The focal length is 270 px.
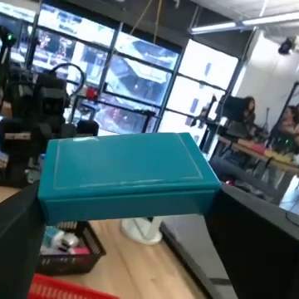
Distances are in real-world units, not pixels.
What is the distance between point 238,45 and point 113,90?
2435 millimetres

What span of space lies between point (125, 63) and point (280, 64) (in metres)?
2.832

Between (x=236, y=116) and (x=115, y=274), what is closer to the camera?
(x=115, y=274)

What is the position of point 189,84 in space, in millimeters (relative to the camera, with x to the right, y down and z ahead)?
(679, -1144, 4909)

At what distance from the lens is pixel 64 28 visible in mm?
3910

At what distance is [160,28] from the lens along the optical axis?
174.82 inches

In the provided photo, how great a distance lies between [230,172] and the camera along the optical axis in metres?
3.419

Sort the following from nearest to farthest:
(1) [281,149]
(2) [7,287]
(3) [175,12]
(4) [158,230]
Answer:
1. (2) [7,287]
2. (4) [158,230]
3. (1) [281,149]
4. (3) [175,12]

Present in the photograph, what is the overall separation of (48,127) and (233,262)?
0.456 metres

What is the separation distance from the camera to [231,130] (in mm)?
3937

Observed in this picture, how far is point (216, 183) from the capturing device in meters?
0.098

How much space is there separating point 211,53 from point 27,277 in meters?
5.245

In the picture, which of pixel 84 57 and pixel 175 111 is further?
pixel 175 111

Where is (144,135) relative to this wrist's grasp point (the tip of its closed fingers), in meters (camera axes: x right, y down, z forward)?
(0.005, -0.023, 0.007)

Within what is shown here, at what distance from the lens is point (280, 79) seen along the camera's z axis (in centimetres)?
532.3

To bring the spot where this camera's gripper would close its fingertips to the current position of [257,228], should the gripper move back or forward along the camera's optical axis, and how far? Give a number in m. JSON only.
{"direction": "back", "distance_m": 0.032}

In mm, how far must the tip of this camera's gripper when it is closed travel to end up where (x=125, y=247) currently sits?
514

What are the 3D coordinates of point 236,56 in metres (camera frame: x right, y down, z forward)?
(1.536, -1.677, 5.137)

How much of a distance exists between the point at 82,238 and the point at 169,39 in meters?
4.522

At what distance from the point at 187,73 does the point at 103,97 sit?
1541 millimetres

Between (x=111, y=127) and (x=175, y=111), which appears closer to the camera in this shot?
(x=111, y=127)

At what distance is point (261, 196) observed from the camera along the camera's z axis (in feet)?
10.969

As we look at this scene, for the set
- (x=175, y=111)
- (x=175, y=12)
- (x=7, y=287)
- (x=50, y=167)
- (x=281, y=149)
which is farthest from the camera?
(x=175, y=111)

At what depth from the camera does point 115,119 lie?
452.7 centimetres

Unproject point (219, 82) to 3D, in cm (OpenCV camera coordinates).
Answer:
(121.4, -120.5, 511.6)

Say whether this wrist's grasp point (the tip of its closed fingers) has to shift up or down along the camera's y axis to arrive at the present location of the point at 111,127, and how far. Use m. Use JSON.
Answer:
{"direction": "up", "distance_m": 0.390}

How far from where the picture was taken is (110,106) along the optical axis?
4461 millimetres
